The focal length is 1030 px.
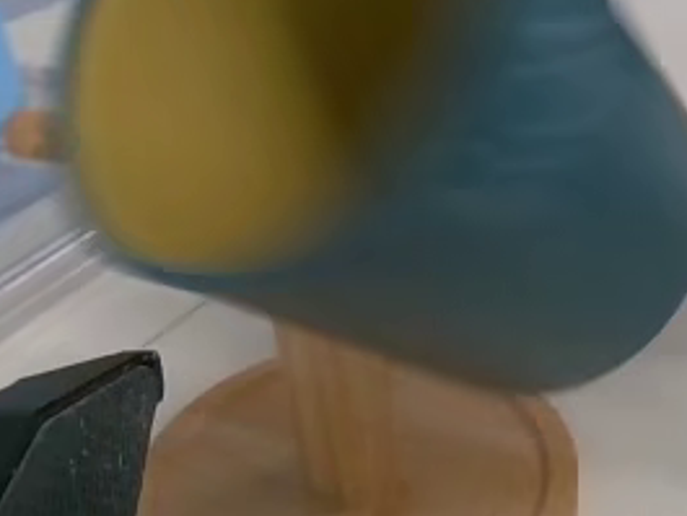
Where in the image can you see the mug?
[416,159]

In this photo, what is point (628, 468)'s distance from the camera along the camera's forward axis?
28.5 centimetres

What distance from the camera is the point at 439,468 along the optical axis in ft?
0.913

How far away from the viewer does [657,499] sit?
27.4 centimetres

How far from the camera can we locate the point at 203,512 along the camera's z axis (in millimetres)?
274

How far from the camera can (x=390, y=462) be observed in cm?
27.4

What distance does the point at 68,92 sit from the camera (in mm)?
155

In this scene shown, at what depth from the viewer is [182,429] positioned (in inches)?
11.95

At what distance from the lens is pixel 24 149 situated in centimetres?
51.0
